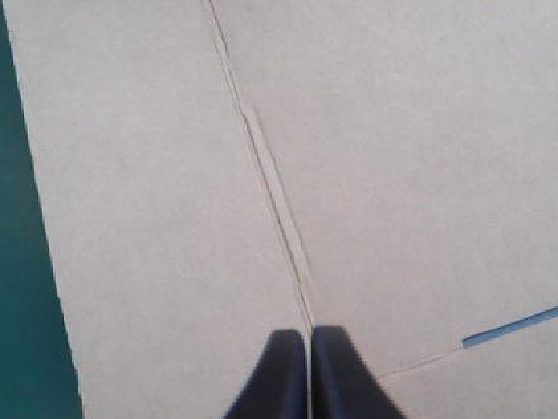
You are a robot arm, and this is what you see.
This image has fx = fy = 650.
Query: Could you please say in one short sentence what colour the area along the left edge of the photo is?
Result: It is dark bluish green.
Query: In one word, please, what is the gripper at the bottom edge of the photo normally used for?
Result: Grasping
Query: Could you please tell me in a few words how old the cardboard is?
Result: Can't tell from the photo.
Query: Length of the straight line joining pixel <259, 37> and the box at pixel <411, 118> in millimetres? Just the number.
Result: 88
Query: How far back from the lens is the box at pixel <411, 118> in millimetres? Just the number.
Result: 308
